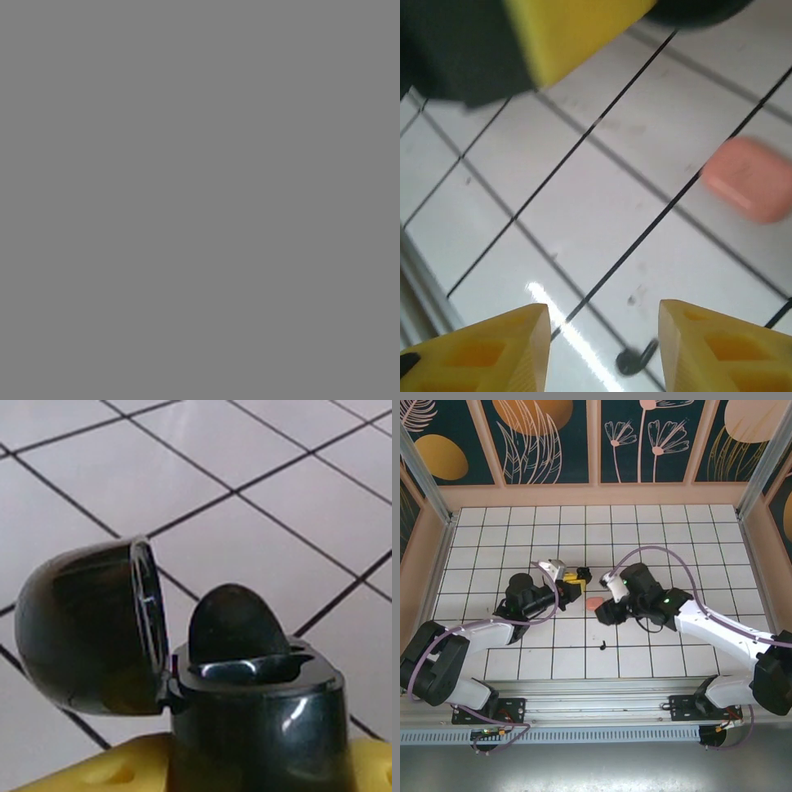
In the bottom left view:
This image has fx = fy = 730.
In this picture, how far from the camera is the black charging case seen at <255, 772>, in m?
About 0.075 m.
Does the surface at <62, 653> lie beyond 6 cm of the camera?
Yes
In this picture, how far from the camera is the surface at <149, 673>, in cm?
It's roughly 8.0 cm from the lens.
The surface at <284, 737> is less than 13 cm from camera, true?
Yes
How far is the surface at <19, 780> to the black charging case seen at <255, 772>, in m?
0.230 m
